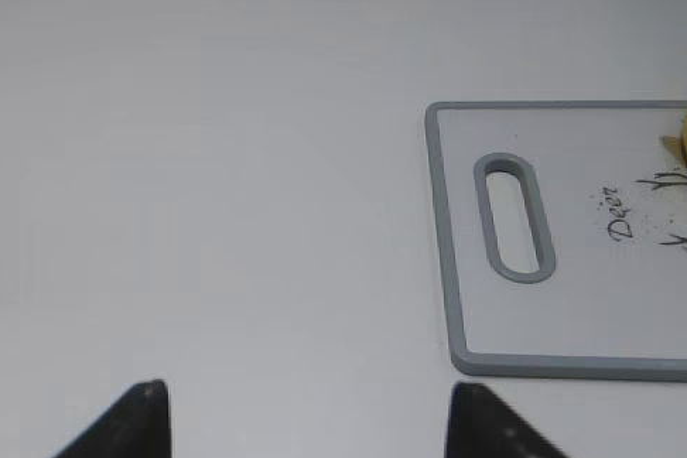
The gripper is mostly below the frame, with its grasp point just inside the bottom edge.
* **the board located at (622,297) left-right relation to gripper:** Right.
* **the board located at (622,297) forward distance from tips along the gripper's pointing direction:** 11 in.
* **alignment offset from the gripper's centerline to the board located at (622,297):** 7 in to the right / 4 in down.
